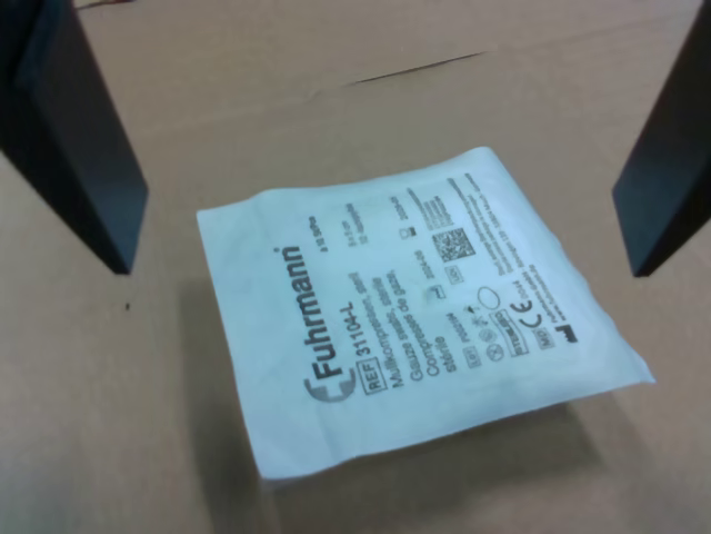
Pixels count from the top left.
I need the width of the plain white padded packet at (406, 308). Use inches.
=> Probably around 3.0in.
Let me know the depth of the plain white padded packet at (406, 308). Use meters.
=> I'd say 0.145m.
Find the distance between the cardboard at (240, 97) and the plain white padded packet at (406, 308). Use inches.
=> About 4.3in, straight-line.
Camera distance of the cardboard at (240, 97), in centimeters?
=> 22.0cm, roughly.
